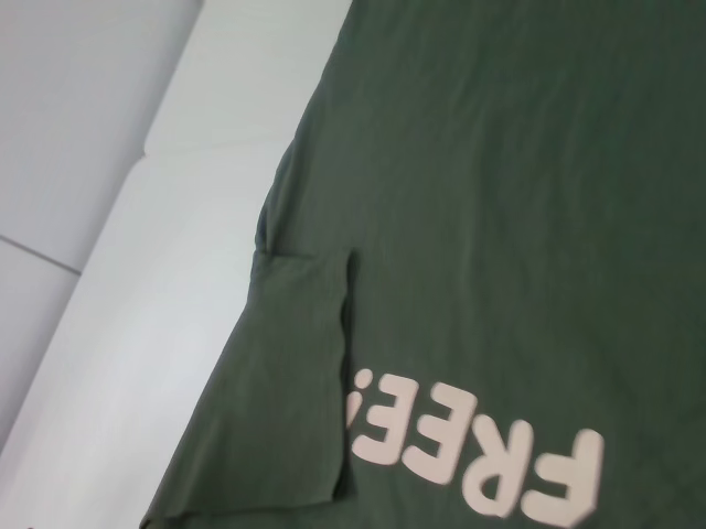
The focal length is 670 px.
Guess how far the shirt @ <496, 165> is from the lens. 0.430 m
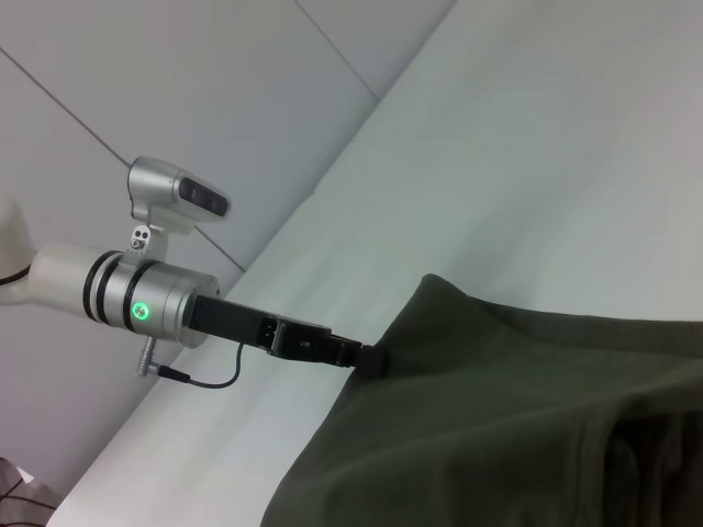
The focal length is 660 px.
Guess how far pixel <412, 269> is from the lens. 0.618 m
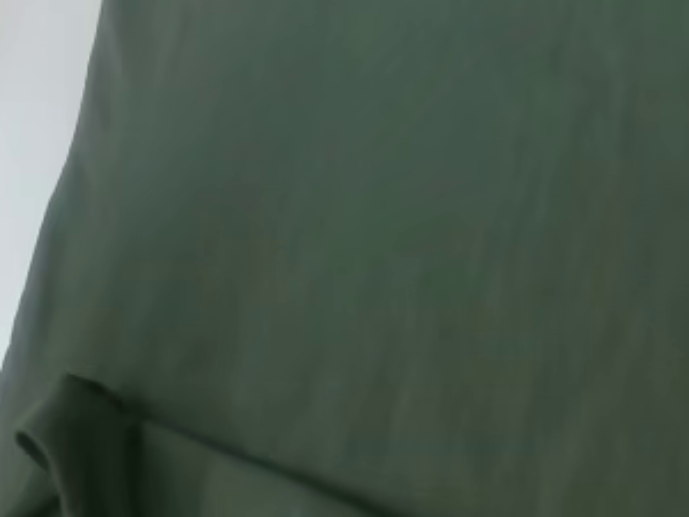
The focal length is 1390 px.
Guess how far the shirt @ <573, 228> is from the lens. 0.387 m
